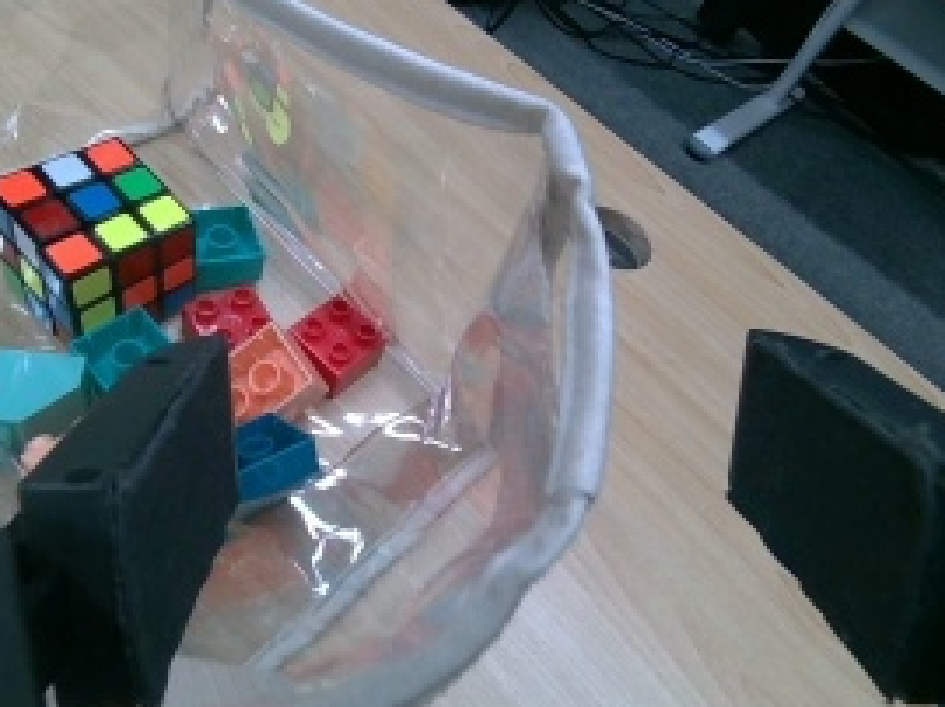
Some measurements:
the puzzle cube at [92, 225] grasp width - 7.9 centimetres
